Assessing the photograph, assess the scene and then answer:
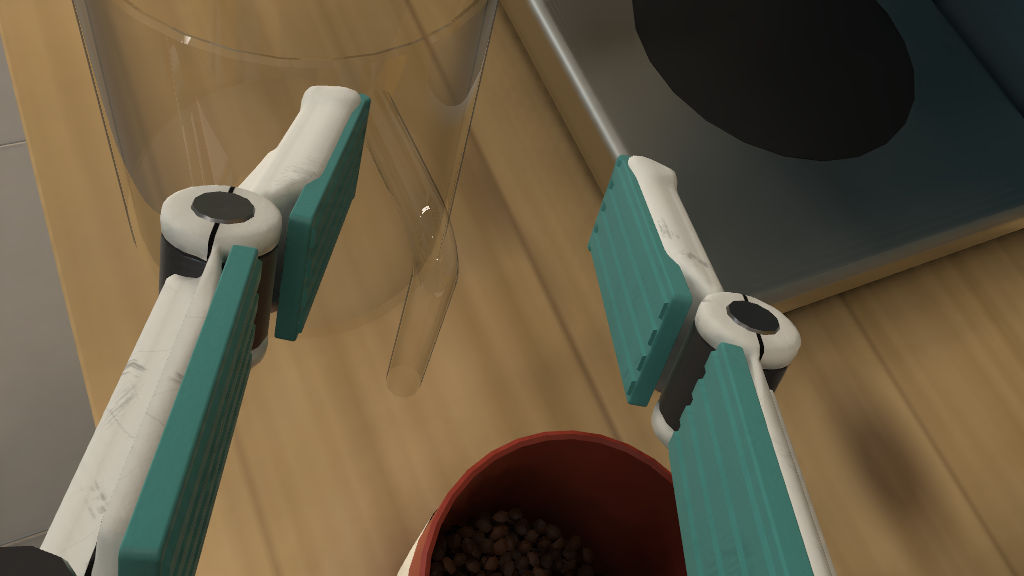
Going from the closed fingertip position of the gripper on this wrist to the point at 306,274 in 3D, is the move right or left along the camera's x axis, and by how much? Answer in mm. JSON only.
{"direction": "left", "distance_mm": 27}

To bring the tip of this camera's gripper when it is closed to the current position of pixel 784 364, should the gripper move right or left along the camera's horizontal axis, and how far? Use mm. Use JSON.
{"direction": "right", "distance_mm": 48}

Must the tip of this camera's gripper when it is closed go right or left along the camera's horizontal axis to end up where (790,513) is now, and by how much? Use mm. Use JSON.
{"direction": "right", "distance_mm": 39}

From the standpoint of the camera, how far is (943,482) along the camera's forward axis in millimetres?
303

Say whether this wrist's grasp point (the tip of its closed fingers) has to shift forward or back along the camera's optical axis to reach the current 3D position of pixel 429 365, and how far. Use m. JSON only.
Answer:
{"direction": "forward", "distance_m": 0.109}

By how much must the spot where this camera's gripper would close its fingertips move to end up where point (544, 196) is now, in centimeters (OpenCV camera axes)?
(1.8, -2.0, 15.1)

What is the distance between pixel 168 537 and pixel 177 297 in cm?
4.5

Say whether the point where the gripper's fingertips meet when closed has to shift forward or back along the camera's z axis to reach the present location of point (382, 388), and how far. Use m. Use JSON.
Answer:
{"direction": "forward", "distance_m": 0.101}

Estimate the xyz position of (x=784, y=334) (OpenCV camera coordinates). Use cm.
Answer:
(4.3, 0.7, 13.3)

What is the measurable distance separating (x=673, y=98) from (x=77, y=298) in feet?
0.733

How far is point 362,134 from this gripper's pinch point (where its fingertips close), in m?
0.032

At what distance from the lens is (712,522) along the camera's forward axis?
0.113 meters

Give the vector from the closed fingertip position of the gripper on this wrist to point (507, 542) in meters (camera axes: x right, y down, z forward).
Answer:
(0.004, 0.089, 0.069)

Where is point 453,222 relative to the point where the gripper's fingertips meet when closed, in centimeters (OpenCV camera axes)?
(-1.6, -0.8, 13.7)

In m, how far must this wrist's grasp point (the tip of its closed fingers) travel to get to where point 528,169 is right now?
0.159

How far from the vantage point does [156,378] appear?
99 millimetres

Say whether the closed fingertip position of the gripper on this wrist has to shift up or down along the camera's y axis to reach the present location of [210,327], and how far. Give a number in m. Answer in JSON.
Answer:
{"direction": "down", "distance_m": 0.020}

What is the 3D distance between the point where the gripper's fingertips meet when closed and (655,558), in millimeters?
102

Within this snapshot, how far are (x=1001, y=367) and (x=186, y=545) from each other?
1.108ft

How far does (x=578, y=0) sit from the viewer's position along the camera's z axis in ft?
1.118
